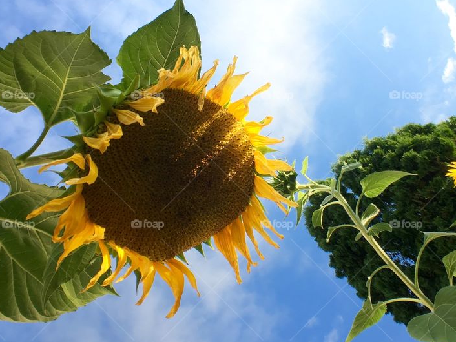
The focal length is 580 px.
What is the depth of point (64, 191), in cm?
57.4
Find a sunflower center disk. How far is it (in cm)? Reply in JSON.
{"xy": [172, 178], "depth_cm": 60.6}
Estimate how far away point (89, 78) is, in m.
0.578
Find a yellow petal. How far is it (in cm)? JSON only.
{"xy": [56, 204], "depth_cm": 55.5}
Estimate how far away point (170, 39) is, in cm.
61.9
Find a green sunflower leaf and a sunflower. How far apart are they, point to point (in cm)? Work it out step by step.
Green sunflower leaf: pixel (18, 253), depth ≈ 61.7 cm
Sunflower: pixel (171, 180), depth ≈ 60.5 cm
Gap across the image ≈ 18.3 cm
Depth gap = 61.7 - 60.5 = 1.2 cm
Straight-line distance = √(gap across the image² + depth gap²) = √(18.3² + 1.2²) = 18.3 cm
